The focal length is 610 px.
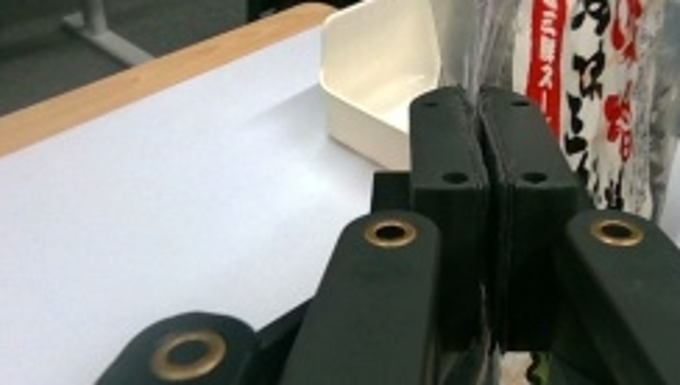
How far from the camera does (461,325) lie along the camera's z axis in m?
0.088

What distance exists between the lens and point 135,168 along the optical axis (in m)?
0.445

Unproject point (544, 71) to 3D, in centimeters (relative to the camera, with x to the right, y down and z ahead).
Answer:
(4.6, -2.7, 12.9)

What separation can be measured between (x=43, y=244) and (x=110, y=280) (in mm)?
52

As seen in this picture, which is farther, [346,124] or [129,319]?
[346,124]

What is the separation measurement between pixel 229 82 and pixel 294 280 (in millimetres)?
232

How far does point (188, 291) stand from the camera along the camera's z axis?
364 mm

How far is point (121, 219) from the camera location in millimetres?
407

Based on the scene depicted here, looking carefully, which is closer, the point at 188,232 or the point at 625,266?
the point at 625,266

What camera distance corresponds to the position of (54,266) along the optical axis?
1.235 ft

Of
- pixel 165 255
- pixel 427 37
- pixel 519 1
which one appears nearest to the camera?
pixel 519 1

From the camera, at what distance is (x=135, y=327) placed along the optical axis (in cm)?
34.5

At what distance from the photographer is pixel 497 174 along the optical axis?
87 mm

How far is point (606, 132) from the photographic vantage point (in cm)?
14.4

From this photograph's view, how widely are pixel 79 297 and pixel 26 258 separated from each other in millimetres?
47

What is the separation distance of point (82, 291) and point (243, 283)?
0.086 metres

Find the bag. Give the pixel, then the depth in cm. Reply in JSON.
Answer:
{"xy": [595, 1], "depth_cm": 13.6}

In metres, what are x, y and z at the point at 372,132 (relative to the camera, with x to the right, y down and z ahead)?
(0.024, -0.043, 0.433)
